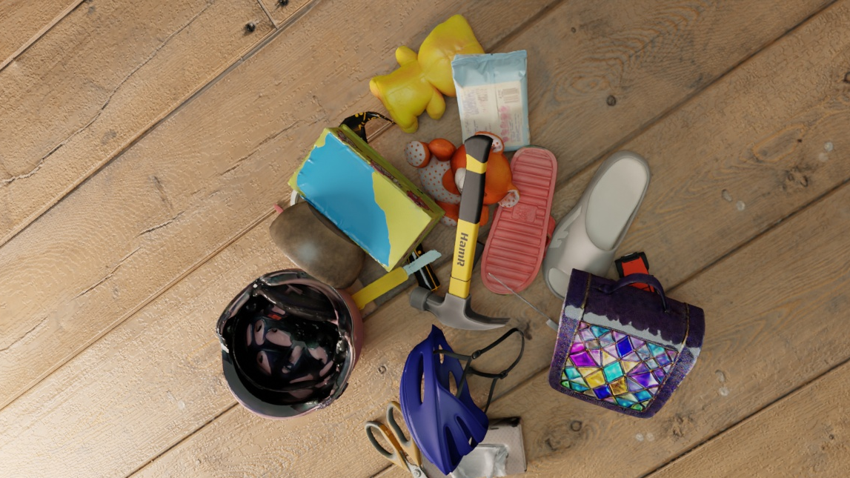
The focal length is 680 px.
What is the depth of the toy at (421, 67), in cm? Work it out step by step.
Edges: (386, 108), (477, 38)
True span across the line of sight ≈ 18.5 cm
Span in the image = √((477 - 386)² + (108 - 38)²) = 115 px
Distance = focal length × true span / span in the image = 680 × 18.5 / 115 = 109.4 cm
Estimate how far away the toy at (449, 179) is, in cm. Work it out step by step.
Edges: (408, 162), (509, 163)
True span across the line of sight ≈ 16.0 cm
Span in the image = √((509 - 408)² + (163 - 162)²) = 101 px
Distance = focal length × true span / span in the image = 680 × 16.0 / 101 = 107.7 cm
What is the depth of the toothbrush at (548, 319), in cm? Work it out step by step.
Edges: (489, 273), (557, 329)
True span across the line of sight ≈ 14.4 cm
Span in the image = √((557 - 489)² + (329 - 273)²) = 88 px
Distance = focal length × true span / span in the image = 680 × 14.4 / 88 = 111.3 cm
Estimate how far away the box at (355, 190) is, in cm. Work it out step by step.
Edges: (312, 148), (420, 241)
True span across the line of sight ≈ 22.6 cm
Span in the image = √((420 - 312)² + (241 - 148)²) = 143 px
Distance = focal length × true span / span in the image = 680 × 22.6 / 143 = 107.5 cm
